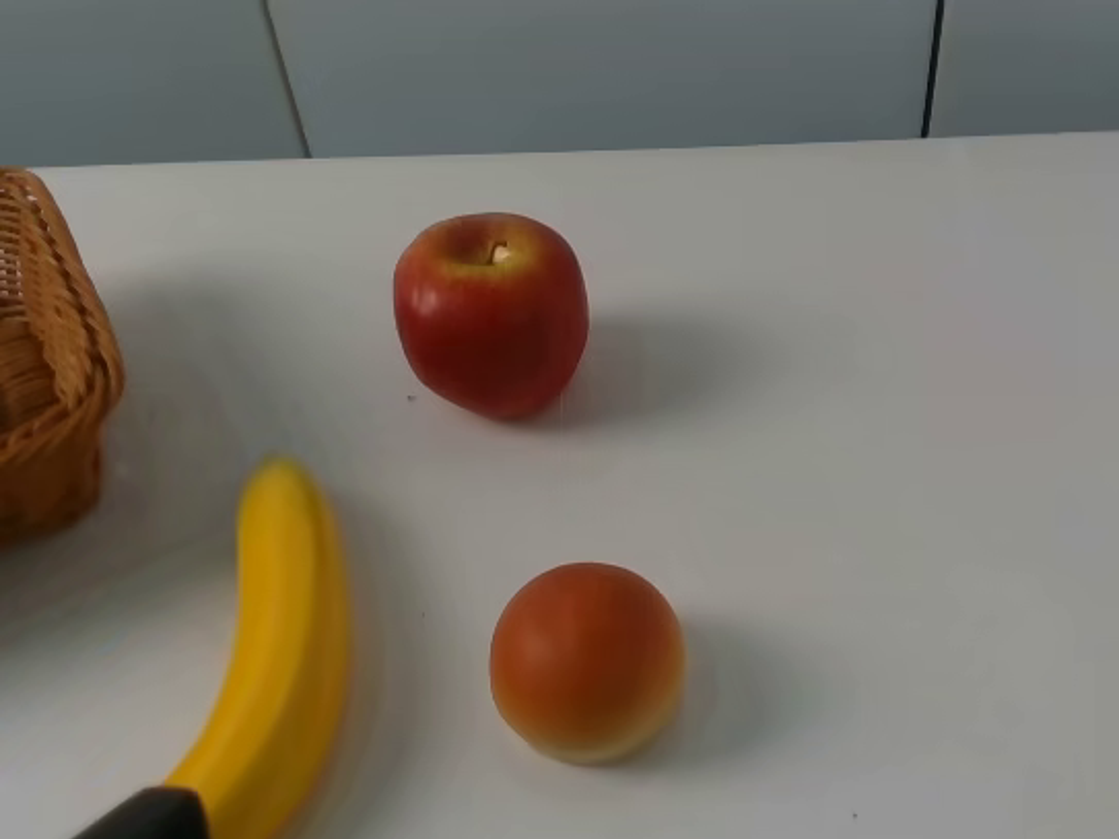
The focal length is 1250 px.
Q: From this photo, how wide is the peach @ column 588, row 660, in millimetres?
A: Approximately 65 millimetres
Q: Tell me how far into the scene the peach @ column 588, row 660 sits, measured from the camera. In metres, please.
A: Approximately 0.396 metres
